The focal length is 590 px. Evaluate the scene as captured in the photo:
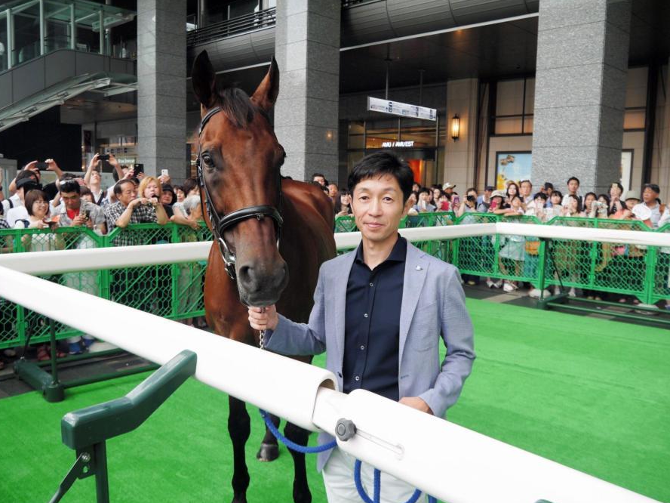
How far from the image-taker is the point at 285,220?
294 centimetres

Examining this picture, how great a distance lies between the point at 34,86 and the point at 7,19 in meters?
1.93

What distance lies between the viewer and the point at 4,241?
5396 mm

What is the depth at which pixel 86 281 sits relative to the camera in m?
5.87

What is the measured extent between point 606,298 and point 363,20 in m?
8.71

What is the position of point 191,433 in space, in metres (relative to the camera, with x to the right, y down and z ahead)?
(-0.99, 1.26, 4.01)

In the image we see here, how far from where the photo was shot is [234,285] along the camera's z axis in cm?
288

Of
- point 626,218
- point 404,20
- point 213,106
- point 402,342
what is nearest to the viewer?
point 402,342

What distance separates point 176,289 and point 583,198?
282 inches

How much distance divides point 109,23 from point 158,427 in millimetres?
18786

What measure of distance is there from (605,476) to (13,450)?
369 centimetres

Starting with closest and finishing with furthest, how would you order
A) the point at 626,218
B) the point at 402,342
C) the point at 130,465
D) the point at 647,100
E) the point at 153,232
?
the point at 402,342 < the point at 130,465 < the point at 153,232 < the point at 626,218 < the point at 647,100

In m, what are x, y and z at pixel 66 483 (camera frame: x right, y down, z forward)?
(-0.57, 0.49, 1.23)

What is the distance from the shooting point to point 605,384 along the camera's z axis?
5.16 meters

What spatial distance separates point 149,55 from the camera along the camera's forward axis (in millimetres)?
17211

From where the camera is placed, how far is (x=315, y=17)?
1347 cm

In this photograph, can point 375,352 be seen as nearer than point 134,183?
Yes

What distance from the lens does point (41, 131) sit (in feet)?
83.5

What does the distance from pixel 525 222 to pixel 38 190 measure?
22.7ft

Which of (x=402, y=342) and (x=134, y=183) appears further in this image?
(x=134, y=183)

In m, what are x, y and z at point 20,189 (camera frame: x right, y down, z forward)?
(-4.09, -0.80, 7.62)

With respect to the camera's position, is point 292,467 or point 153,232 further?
point 153,232

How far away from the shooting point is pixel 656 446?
395cm
